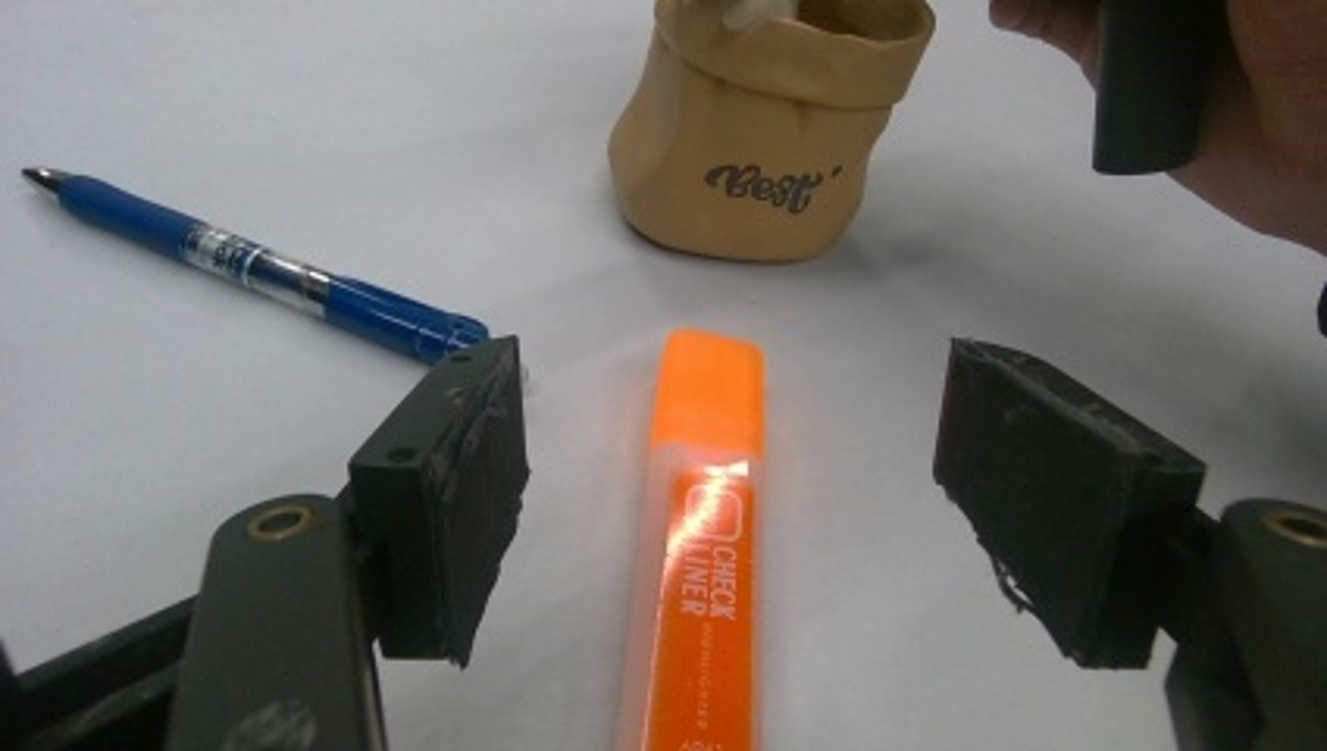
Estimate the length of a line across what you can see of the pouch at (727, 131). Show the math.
Real span ≈ 8.3 cm
Edges: (611, 131), (881, 131)
Span in the image = 881 − 611 = 270 px
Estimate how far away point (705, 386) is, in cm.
16.4
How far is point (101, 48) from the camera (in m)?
0.240
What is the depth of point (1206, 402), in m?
0.223
